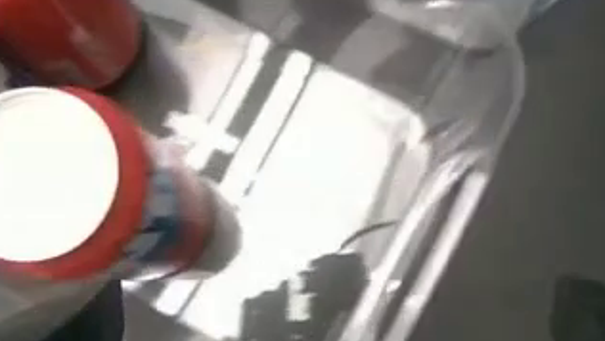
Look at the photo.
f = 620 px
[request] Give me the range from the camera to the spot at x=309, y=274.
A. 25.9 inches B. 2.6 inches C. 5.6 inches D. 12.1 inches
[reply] D
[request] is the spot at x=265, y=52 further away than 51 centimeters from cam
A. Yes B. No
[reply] B
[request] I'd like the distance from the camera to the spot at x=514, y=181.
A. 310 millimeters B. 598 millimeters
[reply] A
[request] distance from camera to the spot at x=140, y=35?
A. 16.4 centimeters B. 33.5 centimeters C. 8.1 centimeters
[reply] B
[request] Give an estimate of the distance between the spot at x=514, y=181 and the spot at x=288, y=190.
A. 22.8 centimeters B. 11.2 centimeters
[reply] B
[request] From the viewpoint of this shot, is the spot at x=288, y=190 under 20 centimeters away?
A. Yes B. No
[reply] B
